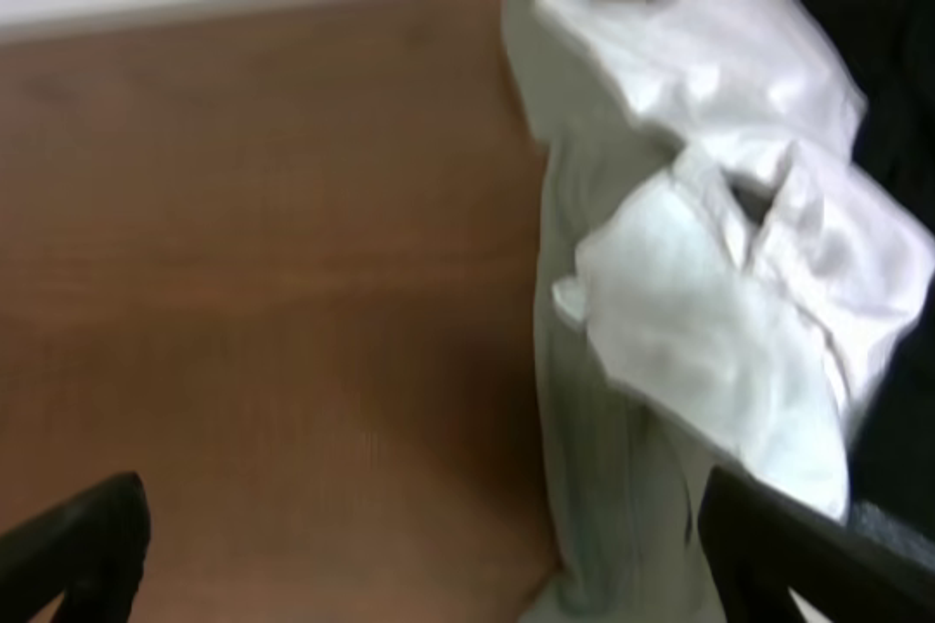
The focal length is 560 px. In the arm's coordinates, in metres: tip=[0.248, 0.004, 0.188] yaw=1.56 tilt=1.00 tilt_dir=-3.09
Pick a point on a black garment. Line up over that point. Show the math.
Black garment: pixel (906, 40)
Where the gripper would land: (463, 610)
Error right in the picture ≈ 0.286 m
Error up in the picture ≈ 0.302 m
Picture right, in the arm's axes = (cos(yaw), sin(yaw)) = (cos(1.56), sin(1.56)) = (0.011, 1.000)
Picture up, in the arm's axes = (-sin(yaw), cos(yaw)) = (-1.000, 0.011)
Move = error right × picture right + error up × picture up = 0.286 × (0.011, 1.000) + 0.302 × (-1.000, 0.011) = (-0.299, 0.289) m
New position = tip + move = (0.248, 0.004) + (-0.299, 0.289) = (-0.051, 0.293) m
Length of the move = √((-0.299)² + 0.289²) = 0.416 m
Lined up to begin with (within 0.02 m)? 0.416 ≥ 0.02, so no
